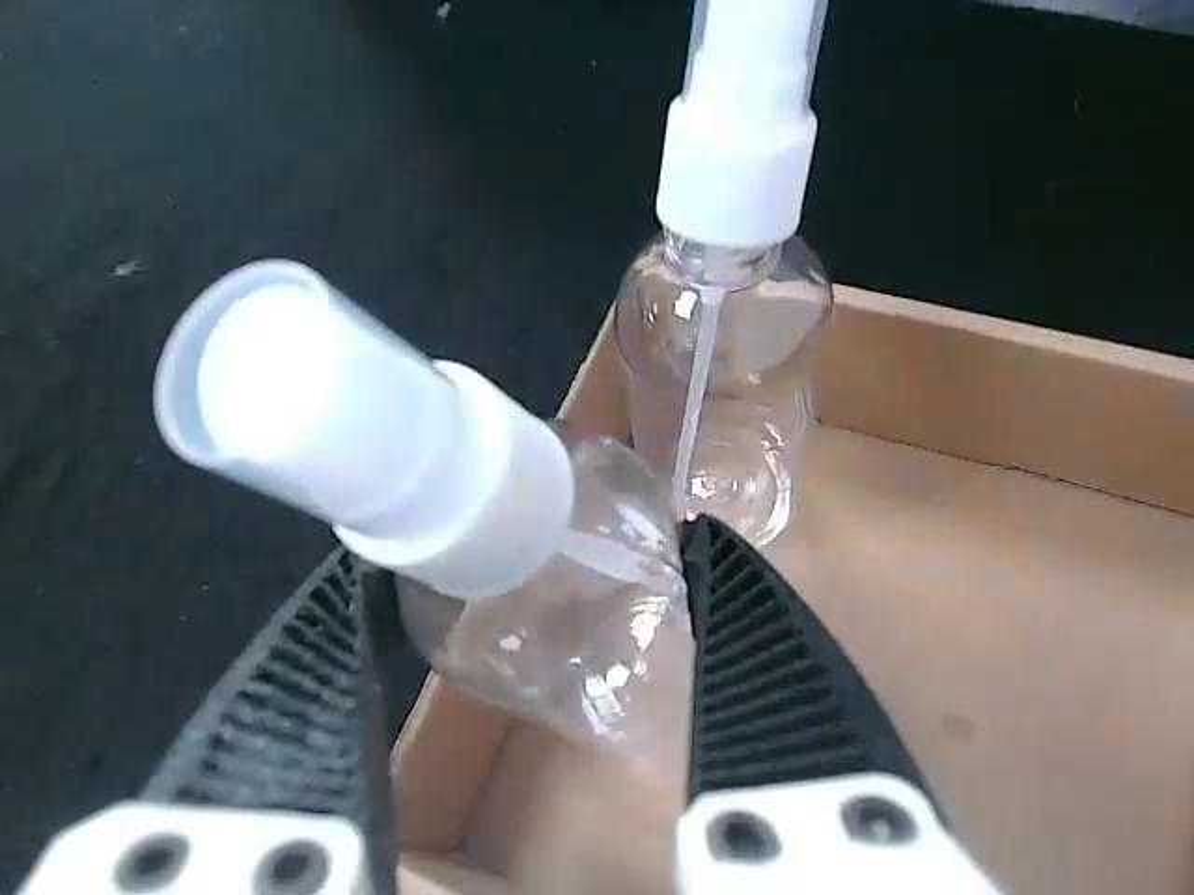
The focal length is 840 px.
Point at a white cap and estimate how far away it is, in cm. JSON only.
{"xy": [739, 138], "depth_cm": 12.4}
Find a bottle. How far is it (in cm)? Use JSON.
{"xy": [528, 545], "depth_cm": 10.5}
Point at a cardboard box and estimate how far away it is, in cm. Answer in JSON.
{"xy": [989, 541], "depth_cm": 21.4}
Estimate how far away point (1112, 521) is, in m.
0.21
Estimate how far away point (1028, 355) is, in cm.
19.3
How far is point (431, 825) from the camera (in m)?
0.19
